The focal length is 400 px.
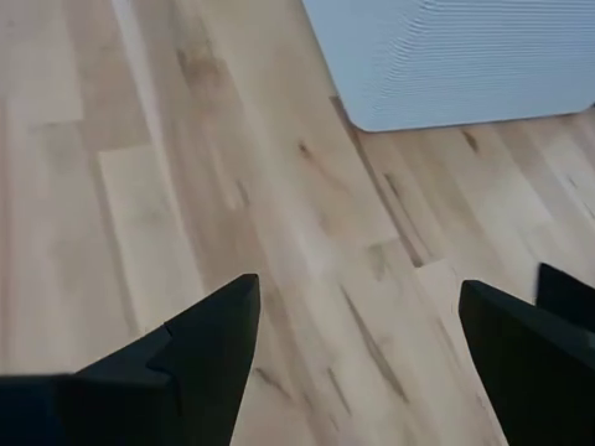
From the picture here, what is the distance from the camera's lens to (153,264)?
1.019ft

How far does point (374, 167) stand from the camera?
387 millimetres

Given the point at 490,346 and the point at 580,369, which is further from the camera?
the point at 490,346

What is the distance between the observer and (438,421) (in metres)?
0.29

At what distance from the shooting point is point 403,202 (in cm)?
37.5

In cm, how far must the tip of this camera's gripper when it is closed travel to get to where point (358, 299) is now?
22.3

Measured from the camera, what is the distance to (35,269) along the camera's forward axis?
295 millimetres

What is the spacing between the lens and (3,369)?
0.27m

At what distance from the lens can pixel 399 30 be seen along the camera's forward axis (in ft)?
0.99

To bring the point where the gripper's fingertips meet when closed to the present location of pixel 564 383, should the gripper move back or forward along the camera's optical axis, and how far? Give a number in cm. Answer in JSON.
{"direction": "back", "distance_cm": 4.3}

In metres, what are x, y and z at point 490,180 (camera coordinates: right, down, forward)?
(0.202, -0.045, 0.407)

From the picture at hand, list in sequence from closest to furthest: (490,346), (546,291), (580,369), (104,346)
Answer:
(580,369)
(490,346)
(104,346)
(546,291)

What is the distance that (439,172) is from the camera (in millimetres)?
399

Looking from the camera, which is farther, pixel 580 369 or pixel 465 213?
pixel 465 213

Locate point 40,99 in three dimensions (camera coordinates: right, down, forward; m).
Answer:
(-0.219, -0.105, 0.359)

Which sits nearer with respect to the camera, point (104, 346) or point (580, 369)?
point (580, 369)

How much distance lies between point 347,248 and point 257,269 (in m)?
0.08

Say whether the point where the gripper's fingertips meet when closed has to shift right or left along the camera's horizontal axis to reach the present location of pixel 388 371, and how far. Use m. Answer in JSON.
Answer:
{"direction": "right", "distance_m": 0.051}

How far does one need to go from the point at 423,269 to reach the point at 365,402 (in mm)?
123

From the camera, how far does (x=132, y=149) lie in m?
0.35

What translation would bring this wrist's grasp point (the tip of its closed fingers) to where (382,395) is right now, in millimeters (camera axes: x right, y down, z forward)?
(45, 109, 185)

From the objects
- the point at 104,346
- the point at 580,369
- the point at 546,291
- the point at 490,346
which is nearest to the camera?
the point at 580,369

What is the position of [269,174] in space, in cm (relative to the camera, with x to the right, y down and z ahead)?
(-2.4, -4.4, 36.4)

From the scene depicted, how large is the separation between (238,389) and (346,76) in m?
0.36

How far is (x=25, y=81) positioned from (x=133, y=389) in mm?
407

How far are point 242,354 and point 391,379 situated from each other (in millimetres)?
241

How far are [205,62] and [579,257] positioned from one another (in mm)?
424
